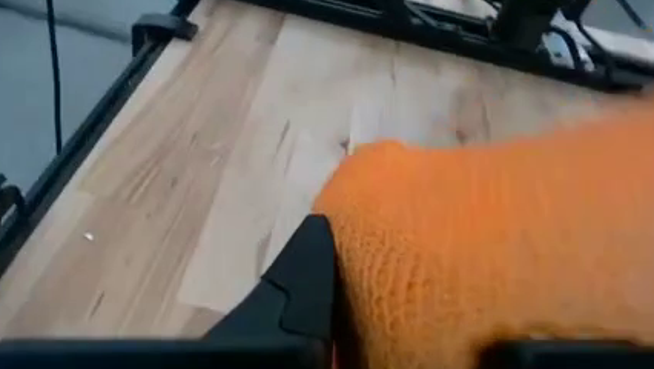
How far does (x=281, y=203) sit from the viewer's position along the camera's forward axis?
352mm

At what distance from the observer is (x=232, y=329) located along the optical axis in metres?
0.06

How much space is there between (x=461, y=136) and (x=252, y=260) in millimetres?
243

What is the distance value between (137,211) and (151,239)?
0.081 feet

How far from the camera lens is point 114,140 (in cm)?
35.6

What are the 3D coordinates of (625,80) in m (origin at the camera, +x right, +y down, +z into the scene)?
(0.335, -0.118, 0.586)

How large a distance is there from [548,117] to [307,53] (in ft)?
0.82

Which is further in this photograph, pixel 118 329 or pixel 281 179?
pixel 281 179

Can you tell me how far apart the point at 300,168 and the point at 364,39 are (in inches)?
9.26

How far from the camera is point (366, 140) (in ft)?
1.40

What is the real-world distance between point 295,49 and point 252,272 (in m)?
0.28

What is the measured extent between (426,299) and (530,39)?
0.57m

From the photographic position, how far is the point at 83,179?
12.74 inches

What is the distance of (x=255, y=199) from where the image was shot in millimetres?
349

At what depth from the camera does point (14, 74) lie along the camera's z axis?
1.39 metres

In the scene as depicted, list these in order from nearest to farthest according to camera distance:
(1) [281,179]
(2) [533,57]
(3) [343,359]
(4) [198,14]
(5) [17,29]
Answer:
(3) [343,359] < (1) [281,179] < (4) [198,14] < (2) [533,57] < (5) [17,29]

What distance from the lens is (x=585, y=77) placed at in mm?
578

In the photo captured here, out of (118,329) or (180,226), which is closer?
(118,329)

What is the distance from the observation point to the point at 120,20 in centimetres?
170.9

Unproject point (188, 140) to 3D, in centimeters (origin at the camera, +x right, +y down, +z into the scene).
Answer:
(-10.7, -3.4, 37.4)

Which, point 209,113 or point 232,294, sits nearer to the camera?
point 232,294

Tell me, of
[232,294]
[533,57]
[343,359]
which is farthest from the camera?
[533,57]

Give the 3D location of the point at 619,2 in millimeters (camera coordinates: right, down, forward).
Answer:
(1678, -1051, 2962)
